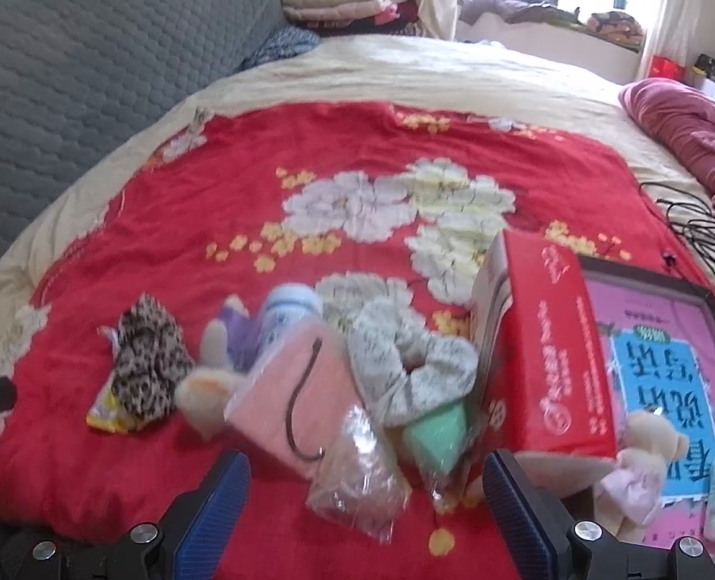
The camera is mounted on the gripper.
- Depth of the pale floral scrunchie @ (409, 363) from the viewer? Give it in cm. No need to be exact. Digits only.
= 26
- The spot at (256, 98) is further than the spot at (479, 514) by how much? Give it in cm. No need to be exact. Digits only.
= 61
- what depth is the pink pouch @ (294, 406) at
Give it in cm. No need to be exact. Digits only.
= 22
